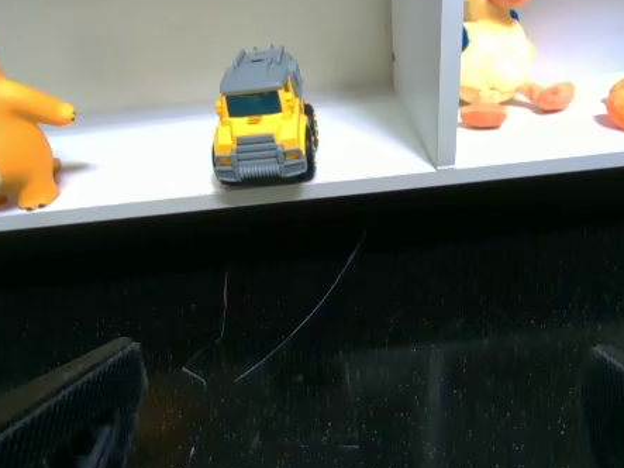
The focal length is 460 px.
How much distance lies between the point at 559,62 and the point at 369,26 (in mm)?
172

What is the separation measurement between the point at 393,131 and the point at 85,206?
0.732 feet

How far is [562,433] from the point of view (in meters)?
0.236

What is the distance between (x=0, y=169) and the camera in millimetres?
291

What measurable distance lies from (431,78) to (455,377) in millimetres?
186

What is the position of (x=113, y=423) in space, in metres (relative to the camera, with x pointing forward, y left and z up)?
(0.091, 0.039, -0.037)

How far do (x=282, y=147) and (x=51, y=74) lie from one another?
1.045 ft

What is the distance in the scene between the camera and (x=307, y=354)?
0.303m

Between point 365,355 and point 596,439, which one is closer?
point 596,439

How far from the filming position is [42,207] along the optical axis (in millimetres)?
310

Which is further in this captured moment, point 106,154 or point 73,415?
point 106,154

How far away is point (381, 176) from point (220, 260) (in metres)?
0.175

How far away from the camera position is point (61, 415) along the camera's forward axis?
0.076m

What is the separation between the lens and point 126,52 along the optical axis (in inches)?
16.98

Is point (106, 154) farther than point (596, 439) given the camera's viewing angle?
Yes

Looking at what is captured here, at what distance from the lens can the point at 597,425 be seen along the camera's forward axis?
0.088m

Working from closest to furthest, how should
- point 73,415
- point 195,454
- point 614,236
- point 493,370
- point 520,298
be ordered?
point 73,415
point 195,454
point 493,370
point 520,298
point 614,236

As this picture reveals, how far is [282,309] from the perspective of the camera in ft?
1.122

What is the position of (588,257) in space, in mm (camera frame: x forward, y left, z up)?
(347, -218, -18)

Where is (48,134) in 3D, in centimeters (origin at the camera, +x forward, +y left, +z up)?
(42.9, 24.1, 9.1)

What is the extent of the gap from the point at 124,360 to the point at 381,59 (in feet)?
1.305

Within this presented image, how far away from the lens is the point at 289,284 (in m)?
0.365

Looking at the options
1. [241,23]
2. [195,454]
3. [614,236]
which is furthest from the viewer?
[241,23]
